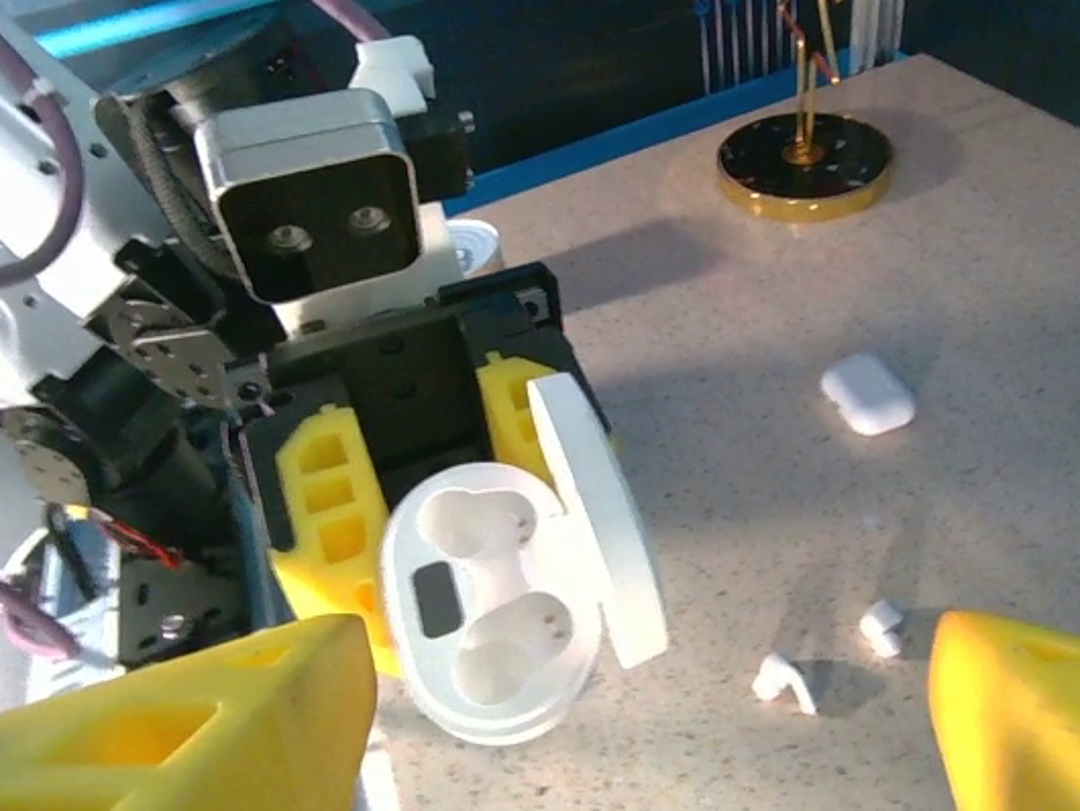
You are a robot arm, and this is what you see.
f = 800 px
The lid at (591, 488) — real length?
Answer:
55 mm
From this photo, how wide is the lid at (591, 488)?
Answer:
10 mm
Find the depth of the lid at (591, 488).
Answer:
138 mm
